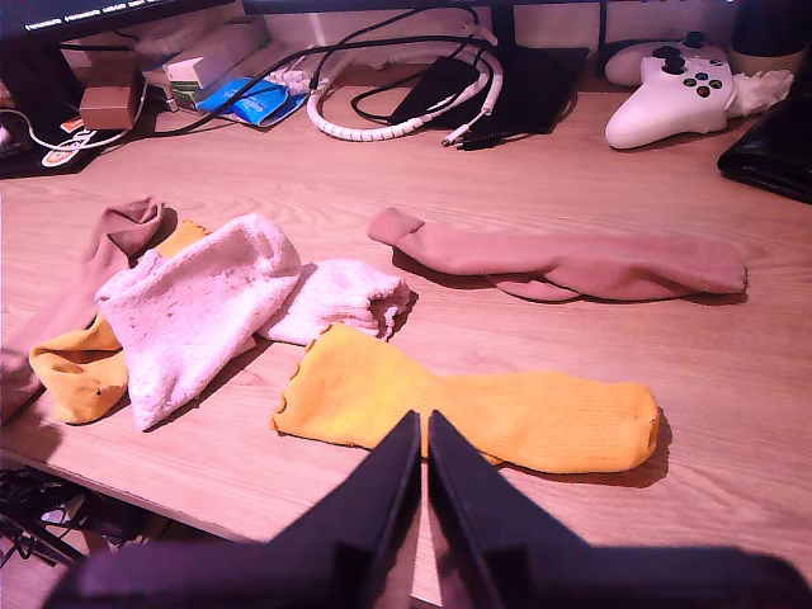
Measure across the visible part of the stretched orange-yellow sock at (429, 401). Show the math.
Real size ≈ 21.5 cm
Endpoints: (293, 375), (656, 445)
Apparent size = sqrt((656 - 293)^2 + (445 - 375)^2) = 370 px
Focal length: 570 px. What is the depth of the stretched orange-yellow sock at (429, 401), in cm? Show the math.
Depth = focal length * real size / apparent size = 570 * 21.5 / 370 = 33.1 cm
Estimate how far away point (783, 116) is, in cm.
46.7
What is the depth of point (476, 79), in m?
0.636
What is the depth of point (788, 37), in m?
0.495
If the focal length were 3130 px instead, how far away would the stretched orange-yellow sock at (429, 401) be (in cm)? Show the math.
Depth = focal length * real size / apparent size = 3130 * 21.5 / 370 = 181.9 cm
